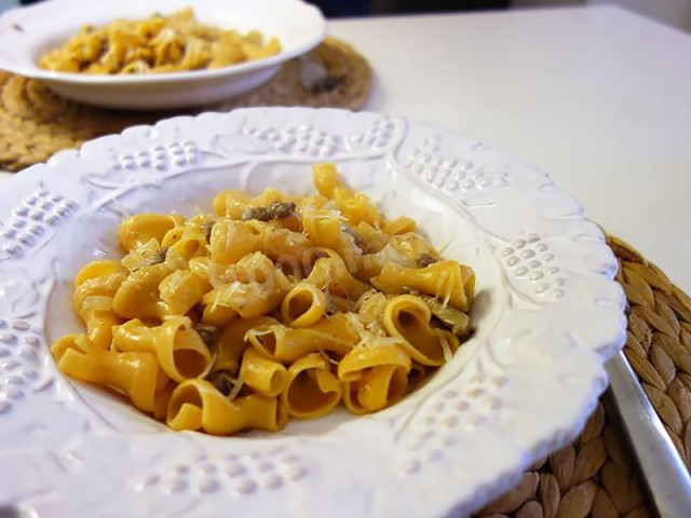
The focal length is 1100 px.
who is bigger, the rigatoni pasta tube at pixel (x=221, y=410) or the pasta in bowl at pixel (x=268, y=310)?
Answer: The pasta in bowl
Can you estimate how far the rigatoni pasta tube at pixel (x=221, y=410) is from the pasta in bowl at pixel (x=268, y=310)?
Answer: About 2.0in
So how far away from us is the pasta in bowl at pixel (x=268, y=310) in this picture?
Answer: About 15.9in
